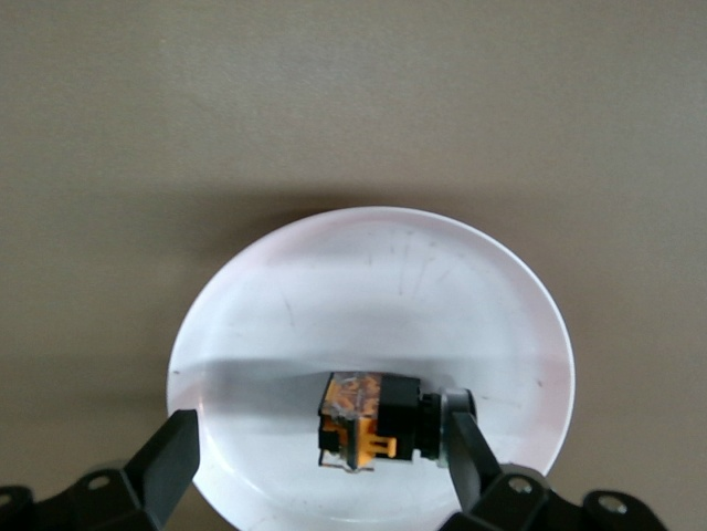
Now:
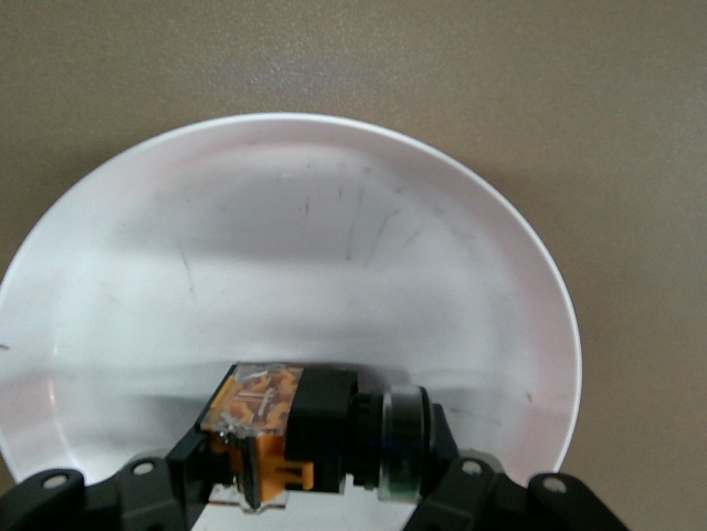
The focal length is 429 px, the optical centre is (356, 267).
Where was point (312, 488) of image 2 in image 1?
[394, 456]
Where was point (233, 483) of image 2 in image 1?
[338, 452]
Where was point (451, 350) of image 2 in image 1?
[478, 353]
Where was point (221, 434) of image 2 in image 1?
[332, 417]
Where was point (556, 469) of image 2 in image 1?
[564, 435]
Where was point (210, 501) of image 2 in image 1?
[322, 464]
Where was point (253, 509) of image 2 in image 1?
[352, 470]
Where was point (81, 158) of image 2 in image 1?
[216, 241]
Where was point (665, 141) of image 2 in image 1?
[619, 192]
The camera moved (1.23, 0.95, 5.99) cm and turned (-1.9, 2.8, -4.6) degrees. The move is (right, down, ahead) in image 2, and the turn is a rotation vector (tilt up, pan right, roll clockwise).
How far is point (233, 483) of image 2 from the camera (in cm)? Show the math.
Same point in image 1: (338, 452)
Lens distortion: small
Corrected for the turn = (338, 452) rotated by (1.9, -2.8, 4.6) degrees = (303, 433)
Disparity in x = 303 − 233 = 70 px
Pixels from centre = 303 − 356 = -53 px
Depth = (focal length × move right − pixels from centre × move ahead) ÷ disparity = (429 × 1.23 − (-53) × 5.99) ÷ 70 = (527.67 − (-317.47)) ÷ 70 = 845.14 ÷ 70 = 12.1 cm
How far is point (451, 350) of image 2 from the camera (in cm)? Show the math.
Same point in image 1: (478, 353)
Lens distortion: small
Corrected for the turn = (478, 353) rotated by (1.9, -2.8, 4.6) degrees = (448, 346)
Disparity in y = 346 − 350 = -4 px, too small to triangulate
Depth by eye ≈ 15.2 cm
